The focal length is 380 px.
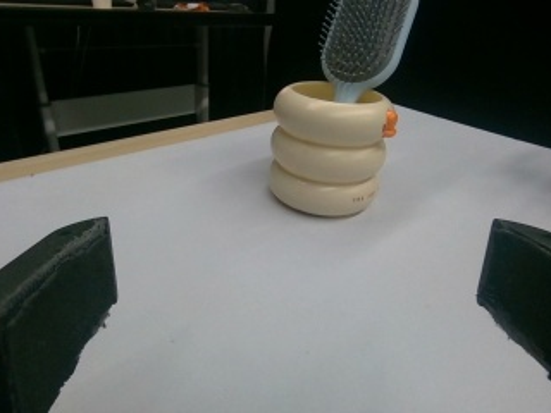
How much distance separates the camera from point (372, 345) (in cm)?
21.7

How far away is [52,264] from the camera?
0.216 feet

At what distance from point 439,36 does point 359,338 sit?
2.859 feet

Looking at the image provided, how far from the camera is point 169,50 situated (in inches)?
69.01

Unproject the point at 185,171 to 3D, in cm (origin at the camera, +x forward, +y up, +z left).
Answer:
(38.7, 3.7, 9.4)

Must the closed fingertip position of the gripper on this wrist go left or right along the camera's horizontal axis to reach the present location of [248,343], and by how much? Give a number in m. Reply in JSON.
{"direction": "left", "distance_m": 0.021}

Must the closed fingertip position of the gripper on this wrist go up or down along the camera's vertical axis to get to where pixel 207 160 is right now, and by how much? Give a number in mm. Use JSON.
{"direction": "up", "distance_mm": 58}

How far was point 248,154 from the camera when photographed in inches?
17.49

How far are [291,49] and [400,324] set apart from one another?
1.522m

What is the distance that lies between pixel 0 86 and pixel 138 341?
1316 mm

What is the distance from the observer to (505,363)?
8.47 inches

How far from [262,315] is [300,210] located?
0.132 meters

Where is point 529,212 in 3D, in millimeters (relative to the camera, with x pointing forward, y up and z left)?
(381, -6, -254)

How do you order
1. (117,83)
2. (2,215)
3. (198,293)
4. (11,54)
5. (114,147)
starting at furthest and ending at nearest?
(117,83), (11,54), (114,147), (2,215), (198,293)

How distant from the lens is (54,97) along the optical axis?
5.040 ft

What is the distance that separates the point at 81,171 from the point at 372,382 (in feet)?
1.067

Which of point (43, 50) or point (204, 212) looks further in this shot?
point (43, 50)

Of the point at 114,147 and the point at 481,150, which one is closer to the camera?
the point at 114,147

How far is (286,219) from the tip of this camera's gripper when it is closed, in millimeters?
213

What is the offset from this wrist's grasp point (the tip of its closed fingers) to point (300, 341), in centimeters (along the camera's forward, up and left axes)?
(10.0, -7.0, -0.8)

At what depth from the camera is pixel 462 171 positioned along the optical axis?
0.458 meters

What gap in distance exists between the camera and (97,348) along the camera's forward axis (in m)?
0.195

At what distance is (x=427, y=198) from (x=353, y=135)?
0.142m

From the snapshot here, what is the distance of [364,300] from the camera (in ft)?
0.816

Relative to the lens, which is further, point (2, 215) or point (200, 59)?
point (200, 59)

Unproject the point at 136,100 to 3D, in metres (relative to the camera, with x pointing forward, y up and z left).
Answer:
(1.716, 0.493, 0.646)

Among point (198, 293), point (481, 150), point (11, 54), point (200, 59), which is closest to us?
point (198, 293)
